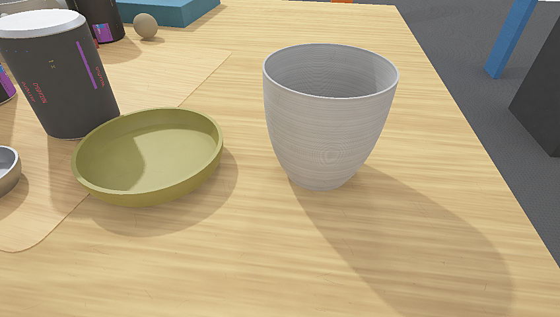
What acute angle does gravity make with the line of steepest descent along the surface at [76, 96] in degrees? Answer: 0°
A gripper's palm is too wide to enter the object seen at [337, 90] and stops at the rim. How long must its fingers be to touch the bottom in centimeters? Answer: 9.9 cm
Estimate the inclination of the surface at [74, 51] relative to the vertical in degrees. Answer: 0°
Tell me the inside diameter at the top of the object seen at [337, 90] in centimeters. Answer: 9.6 cm
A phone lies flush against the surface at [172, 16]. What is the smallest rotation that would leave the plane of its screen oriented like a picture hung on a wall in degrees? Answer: 0°
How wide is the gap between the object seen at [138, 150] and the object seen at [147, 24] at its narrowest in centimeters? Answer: 28.6 cm
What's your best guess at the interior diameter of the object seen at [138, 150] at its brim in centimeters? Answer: 12.2 cm
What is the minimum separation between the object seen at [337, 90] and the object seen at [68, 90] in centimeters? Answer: 17.6 cm
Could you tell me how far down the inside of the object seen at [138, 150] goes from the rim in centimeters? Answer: 1.7 cm
